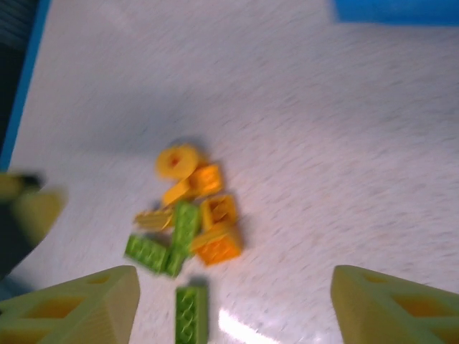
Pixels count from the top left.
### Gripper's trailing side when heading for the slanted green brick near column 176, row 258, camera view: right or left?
right

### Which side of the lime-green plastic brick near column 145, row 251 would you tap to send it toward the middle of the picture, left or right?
left

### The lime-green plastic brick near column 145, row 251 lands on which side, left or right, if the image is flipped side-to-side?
right

